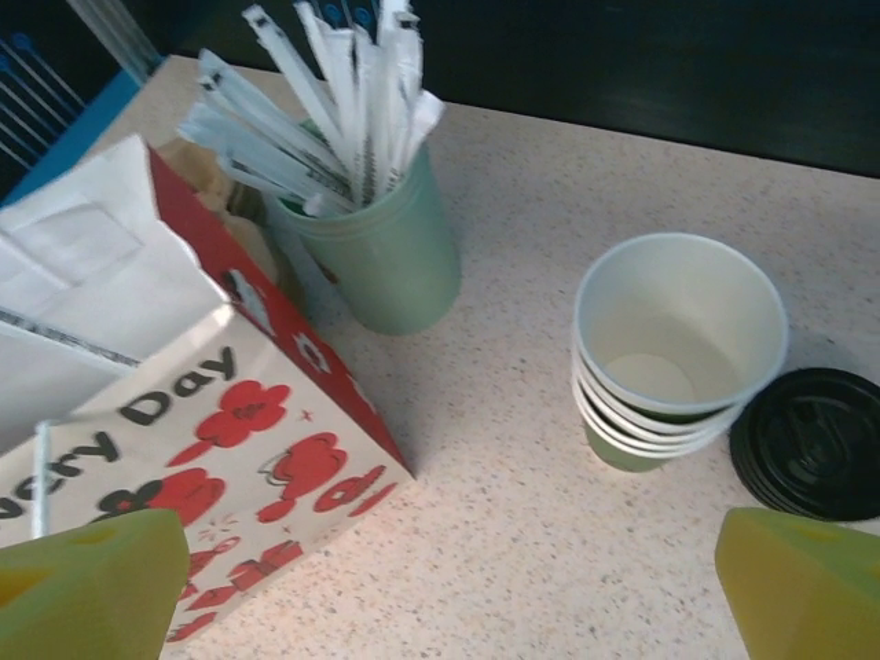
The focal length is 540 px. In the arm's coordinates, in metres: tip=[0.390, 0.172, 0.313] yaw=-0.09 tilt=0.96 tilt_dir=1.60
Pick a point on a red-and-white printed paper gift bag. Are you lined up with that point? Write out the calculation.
Red-and-white printed paper gift bag: at (242, 429)
Spot straight below the gripper: (525, 598)
Gap right in the picture ≈ -0.106 m
Gap up in the picture ≈ 0.059 m
Picture right, in the arm's axes = (cos(yaw), sin(yaw)) = (cos(-0.09), sin(-0.09)) = (0.996, -0.090)
Picture up, in the arm's axes = (-sin(yaw), cos(yaw)) = (0.090, 0.996)
Move = gap right × picture right + gap up × picture up = -0.106 × (0.996, -0.090) + 0.059 × (0.090, 0.996) = (-0.100, 0.068) m
New position = tip + move = (0.390, 0.172) + (-0.100, 0.068) = (0.290, 0.240) m
Distance to move = √((-0.100)² + 0.068²) = 0.121 m
Lined up (within 0.02 m)? 0.121 ≥ 0.02, so no
